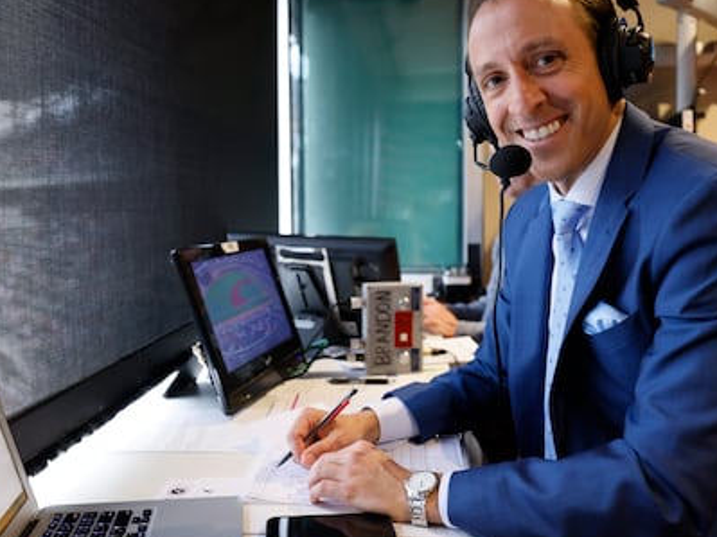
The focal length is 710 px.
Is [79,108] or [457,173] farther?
[457,173]

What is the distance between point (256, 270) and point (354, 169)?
1.97 metres

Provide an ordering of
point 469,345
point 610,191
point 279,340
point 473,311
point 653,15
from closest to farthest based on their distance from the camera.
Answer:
point 610,191 → point 279,340 → point 469,345 → point 473,311 → point 653,15

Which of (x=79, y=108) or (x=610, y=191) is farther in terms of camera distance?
(x=79, y=108)

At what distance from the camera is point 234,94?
7.97 feet

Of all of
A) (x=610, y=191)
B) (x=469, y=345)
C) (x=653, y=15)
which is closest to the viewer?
(x=610, y=191)

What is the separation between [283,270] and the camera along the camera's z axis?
7.43ft

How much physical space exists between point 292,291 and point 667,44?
7.17ft

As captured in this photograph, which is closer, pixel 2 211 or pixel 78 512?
pixel 78 512

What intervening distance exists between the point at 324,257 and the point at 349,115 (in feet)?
5.39

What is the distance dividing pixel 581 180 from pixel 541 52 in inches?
8.3

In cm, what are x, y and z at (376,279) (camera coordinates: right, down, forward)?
(5, 3, 206)

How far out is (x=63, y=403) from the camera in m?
1.19

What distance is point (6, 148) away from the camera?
42.6 inches

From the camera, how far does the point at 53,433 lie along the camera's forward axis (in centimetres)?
115

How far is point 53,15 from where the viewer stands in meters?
1.22

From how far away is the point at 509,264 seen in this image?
1388 millimetres

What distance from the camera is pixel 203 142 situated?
6.84ft

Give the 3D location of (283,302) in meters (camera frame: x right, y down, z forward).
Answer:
(-0.18, 0.08, 1.75)

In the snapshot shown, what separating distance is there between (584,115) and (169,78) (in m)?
1.12

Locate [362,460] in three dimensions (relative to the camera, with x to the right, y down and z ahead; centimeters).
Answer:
(0, 26, 98)

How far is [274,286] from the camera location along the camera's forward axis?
1.73m

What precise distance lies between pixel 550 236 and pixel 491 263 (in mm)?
2227
